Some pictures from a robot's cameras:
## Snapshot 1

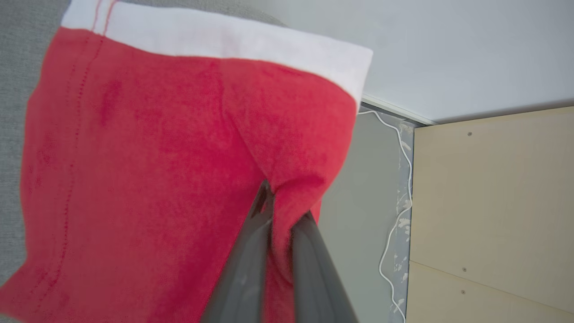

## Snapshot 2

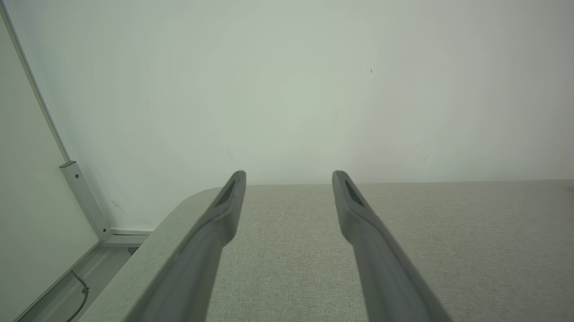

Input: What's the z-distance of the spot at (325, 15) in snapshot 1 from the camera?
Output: From where the picture was taken, the spot at (325, 15) in snapshot 1 is about 28.2 cm away.
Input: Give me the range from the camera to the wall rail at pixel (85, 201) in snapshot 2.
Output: The distance between the camera and the wall rail at pixel (85, 201) in snapshot 2 comes out to 65.9 cm.
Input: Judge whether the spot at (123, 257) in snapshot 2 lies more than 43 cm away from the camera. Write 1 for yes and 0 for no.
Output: 1
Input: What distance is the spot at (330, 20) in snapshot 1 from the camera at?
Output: The photo places the spot at (330, 20) in snapshot 1 at a depth of 28.7 cm.
